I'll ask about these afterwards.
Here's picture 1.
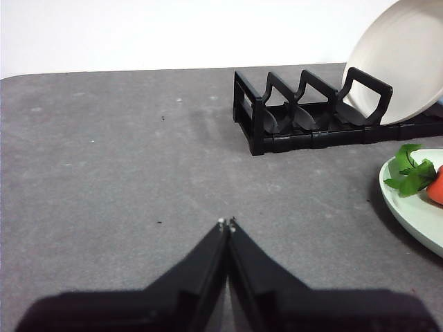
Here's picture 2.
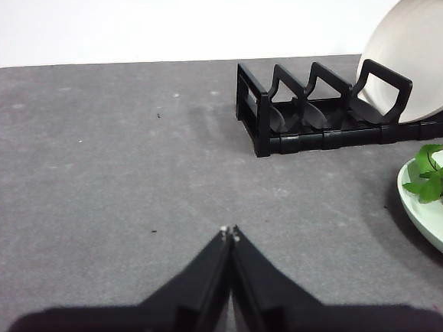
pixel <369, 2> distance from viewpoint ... 29 in.
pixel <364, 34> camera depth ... 31 in.
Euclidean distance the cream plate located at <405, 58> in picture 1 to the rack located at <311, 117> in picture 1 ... 7 in.
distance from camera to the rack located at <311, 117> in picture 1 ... 18 in.
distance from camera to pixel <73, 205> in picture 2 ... 13 in.
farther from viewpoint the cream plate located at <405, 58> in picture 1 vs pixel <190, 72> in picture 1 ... Pixel <190, 72> in picture 1.
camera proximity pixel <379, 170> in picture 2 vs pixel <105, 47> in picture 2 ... Pixel <379, 170> in picture 2.
